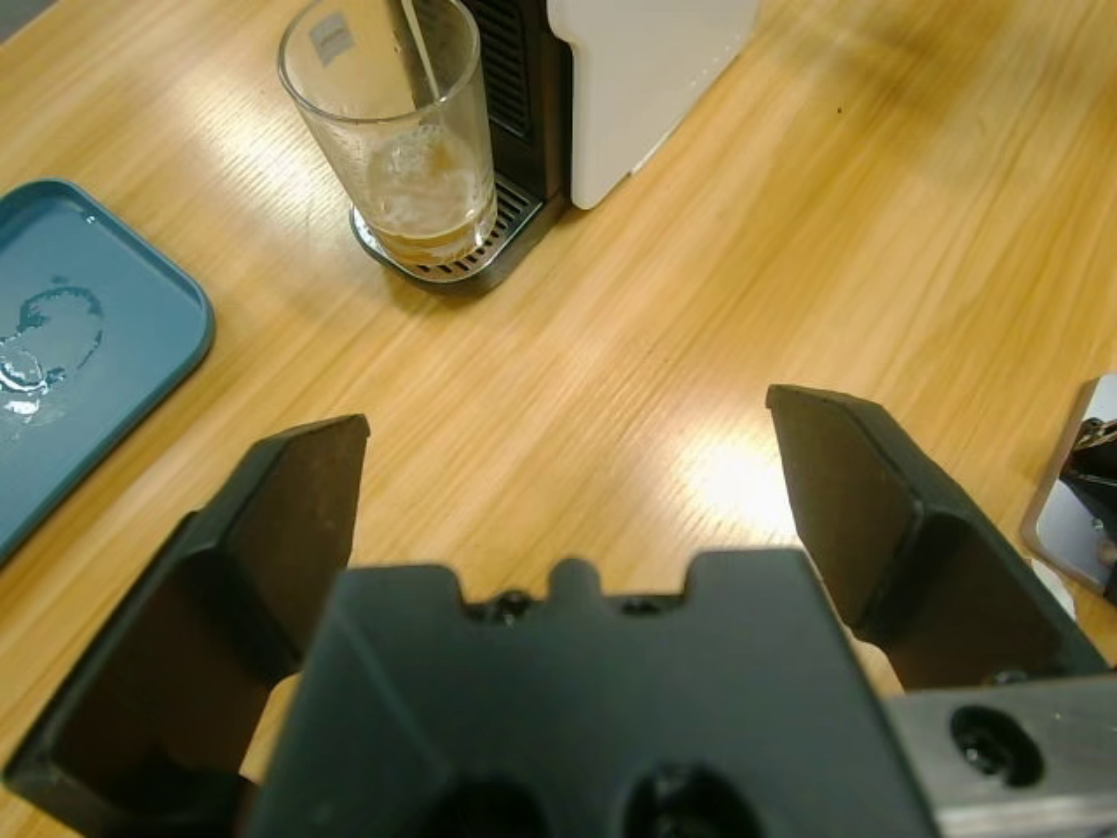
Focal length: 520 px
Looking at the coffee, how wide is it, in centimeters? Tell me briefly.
The coffee has a width of 5.4 cm.

